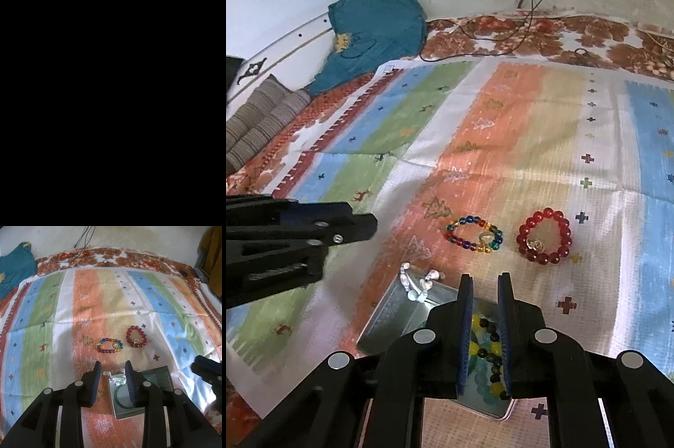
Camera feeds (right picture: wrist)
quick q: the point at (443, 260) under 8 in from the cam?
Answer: no
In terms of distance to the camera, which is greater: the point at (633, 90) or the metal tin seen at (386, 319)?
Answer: the point at (633, 90)
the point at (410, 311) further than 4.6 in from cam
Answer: yes
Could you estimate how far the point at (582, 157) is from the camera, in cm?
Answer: roughly 37.1 cm
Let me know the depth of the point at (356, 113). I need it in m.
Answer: roughly 0.625 m
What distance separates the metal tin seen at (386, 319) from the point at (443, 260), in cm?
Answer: roughly 10.9 cm
